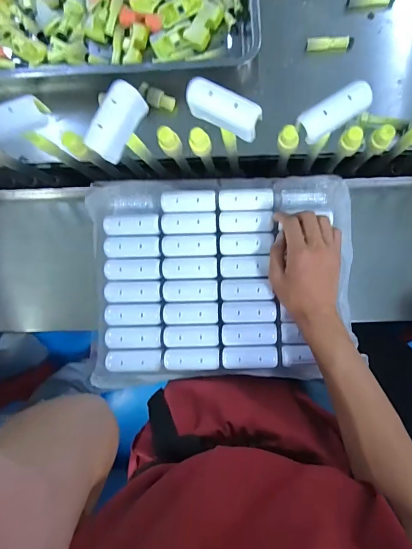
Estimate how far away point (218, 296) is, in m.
0.499
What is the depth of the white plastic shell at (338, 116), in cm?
37.8
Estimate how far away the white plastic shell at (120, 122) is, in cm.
39.0
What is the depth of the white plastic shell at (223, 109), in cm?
38.4
